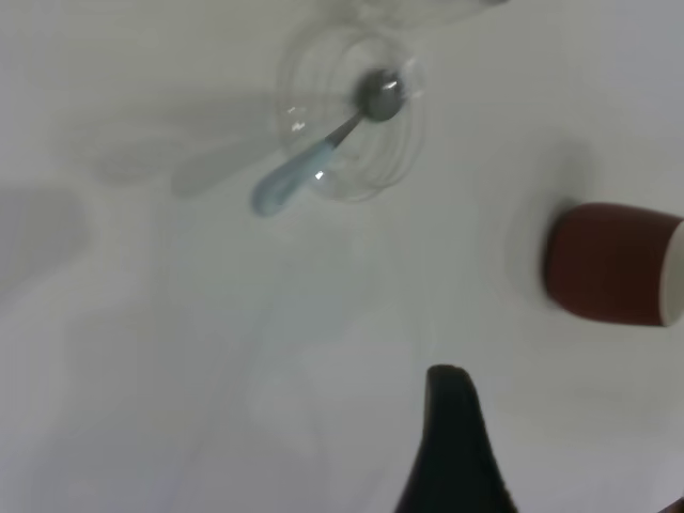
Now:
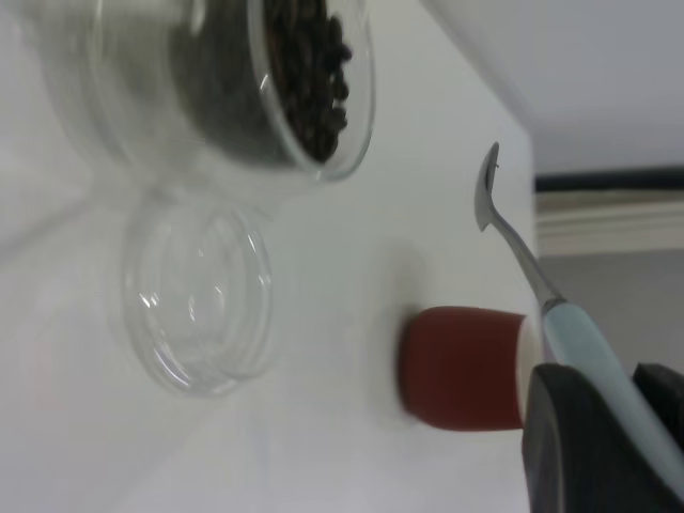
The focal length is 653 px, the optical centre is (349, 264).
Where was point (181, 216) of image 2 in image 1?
[360, 44]
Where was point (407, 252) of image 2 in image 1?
[575, 148]
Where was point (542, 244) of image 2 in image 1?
out of view
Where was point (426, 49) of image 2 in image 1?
out of view
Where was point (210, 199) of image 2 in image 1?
[386, 37]
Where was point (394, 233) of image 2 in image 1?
[564, 125]
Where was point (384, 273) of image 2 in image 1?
[545, 159]
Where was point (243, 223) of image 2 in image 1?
[412, 67]
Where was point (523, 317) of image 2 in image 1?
[679, 221]
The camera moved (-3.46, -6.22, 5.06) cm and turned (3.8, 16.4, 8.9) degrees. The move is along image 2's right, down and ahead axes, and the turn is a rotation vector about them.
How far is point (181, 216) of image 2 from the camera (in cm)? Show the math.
Same point in image 1: (360, 44)
Lens distortion: small
Without the rotation = (360, 44) rotated by (-3.8, -16.4, -8.9) degrees = (139, 99)
Parallax in y = 99 - 216 = -117 px
Pixels from centre = 99 - 264 = -165 px
Depth = (focal length * move down - pixels from centre * move ahead) / parallax = (653 * (-6.22) - (-165) * 5.06) / (-117) = (-4061.66 - (-834.9)) / (-117) = -3226.76 / (-117) = 27.6 cm
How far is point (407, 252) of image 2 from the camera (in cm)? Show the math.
Same point in image 1: (575, 148)
Lens distortion: small
Without the rotation = (575, 148) rotated by (-3.8, -16.4, -8.9) degrees = (363, 180)
Parallax in y = 180 - 252 = -72 px
Pixels from centre = 180 - 264 = -84 px
Depth = (focal length * move down - pixels from centre * move ahead) / parallax = (653 * (-6.22) - (-84) * 5.06) / (-72) = (-4061.66 - (-425.04)) / (-72) = -3636.62 / (-72) = 50.5 cm
